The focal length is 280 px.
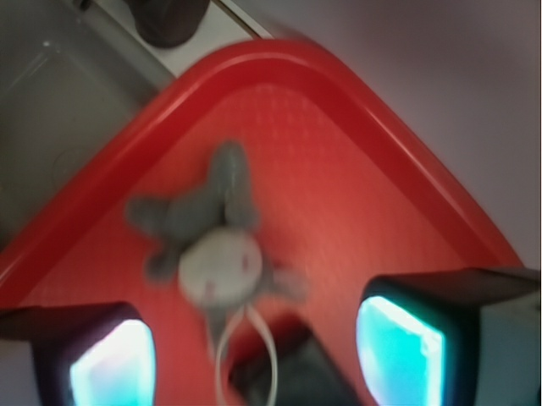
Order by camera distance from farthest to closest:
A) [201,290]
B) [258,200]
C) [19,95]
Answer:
1. [19,95]
2. [258,200]
3. [201,290]

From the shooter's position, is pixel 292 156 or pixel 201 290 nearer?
pixel 201 290

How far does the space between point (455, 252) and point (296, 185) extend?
0.097 metres

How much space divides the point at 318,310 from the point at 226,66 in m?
0.132

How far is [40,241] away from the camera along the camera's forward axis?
12.3 cm

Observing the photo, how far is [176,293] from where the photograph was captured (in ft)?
0.445

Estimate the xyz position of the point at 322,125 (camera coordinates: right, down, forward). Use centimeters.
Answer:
(3.4, -4.3, 14.7)

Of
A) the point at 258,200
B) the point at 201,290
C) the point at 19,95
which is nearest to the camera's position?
the point at 201,290

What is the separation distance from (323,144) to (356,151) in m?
0.018

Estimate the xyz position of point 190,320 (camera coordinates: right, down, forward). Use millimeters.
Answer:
(-33, 56, 136)

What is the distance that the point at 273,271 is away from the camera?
13.5 cm

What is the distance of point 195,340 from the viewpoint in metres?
0.136

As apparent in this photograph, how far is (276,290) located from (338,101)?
0.101 meters

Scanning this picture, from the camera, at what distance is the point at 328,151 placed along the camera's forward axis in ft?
0.480

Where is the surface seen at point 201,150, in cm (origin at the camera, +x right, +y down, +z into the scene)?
(-2.9, -2.9, 14.2)

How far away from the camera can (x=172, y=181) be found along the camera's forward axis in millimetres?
140

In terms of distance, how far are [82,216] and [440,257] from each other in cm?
18.6

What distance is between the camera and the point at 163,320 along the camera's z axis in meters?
0.135

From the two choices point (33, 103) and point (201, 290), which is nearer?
point (201, 290)

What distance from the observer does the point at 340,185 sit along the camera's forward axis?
0.479 ft

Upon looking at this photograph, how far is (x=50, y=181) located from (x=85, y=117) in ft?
0.165

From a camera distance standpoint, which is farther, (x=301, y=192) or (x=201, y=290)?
(x=301, y=192)

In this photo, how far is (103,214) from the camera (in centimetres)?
13.5
